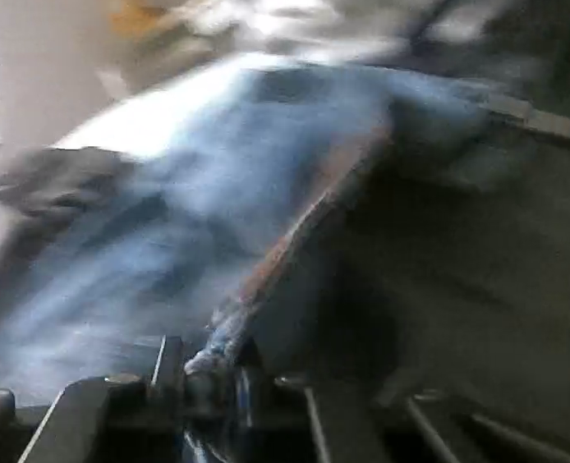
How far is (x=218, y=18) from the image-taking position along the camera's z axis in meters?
2.000

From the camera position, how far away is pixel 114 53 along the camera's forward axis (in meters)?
2.473

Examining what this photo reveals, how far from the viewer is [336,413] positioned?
0.296ft

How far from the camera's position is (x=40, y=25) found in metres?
2.313

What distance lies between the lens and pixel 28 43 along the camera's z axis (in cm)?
229.0

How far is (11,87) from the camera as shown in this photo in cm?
226.2

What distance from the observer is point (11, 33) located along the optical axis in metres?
2.250

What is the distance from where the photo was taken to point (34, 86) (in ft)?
7.581

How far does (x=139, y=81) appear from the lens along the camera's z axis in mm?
2402
